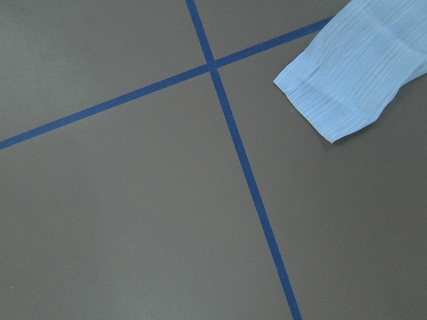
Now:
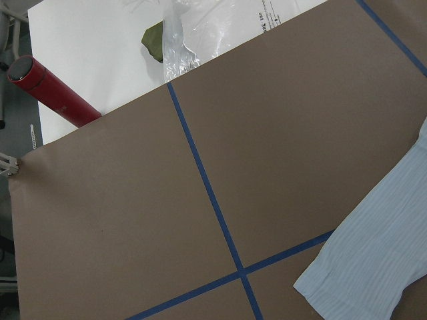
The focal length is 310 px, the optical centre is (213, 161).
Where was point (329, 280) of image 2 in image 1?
[317, 74]
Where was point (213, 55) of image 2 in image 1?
out of view
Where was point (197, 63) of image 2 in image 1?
out of view
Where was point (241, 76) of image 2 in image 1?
out of view
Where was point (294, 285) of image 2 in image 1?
[275, 80]
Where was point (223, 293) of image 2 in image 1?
[188, 89]
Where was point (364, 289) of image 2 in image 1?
[357, 84]
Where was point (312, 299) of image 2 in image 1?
[294, 95]
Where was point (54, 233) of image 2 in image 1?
out of view
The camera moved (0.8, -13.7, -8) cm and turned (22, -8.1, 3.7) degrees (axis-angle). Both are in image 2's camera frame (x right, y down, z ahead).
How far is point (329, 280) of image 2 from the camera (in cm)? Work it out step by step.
Same point in image 1: (317, 74)
Lens distortion: small
Without the rotation = (317, 74) rotated by (-22, 8.1, -3.7) degrees = (362, 186)
Disparity in y = 186 − 280 = -94 px
Pixels from centre = 186 − 161 = 25 px
Depth = (focal length × move down − pixels from centre × move ahead) ÷ disparity = (310 × (-13.7) − 25 × (-8)) ÷ (-94) = (-4247 − (-200)) ÷ (-94) = -4047 ÷ (-94) = 43.1 cm
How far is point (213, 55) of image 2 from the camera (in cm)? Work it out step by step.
Same point in image 1: out of view, so can't triangulate
Estimated depth ≈ 74.0 cm
